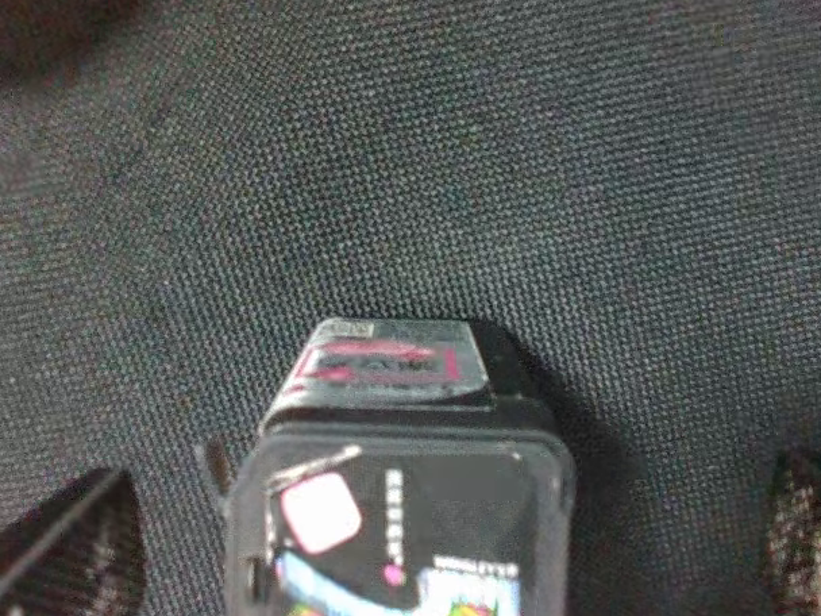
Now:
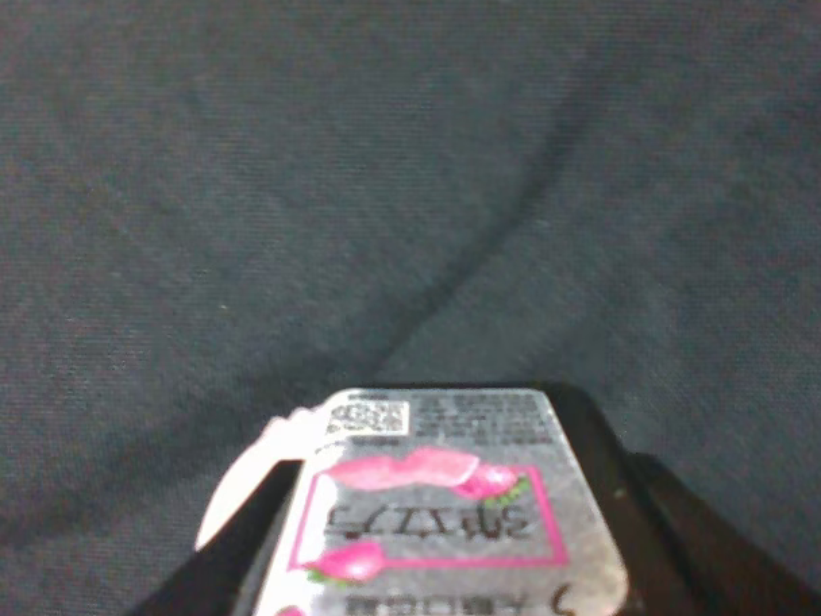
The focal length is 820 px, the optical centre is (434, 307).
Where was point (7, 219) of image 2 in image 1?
out of view
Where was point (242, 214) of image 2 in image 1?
out of view
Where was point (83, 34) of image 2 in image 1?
out of view
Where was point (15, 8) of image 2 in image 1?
out of view
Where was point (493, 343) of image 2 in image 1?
out of view
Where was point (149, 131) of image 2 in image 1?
out of view
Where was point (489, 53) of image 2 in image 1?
out of view
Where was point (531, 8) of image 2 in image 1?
out of view
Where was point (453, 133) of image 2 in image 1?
out of view
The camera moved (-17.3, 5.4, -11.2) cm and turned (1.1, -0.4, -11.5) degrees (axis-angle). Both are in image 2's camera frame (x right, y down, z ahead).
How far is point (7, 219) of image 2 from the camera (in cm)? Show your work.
Same point in image 1: out of view, so can't triangulate
Depth by eye ≈ 29.8 cm
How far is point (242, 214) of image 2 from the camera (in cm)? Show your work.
Same point in image 1: out of view, so can't triangulate
Depth by eye ≈ 29.7 cm
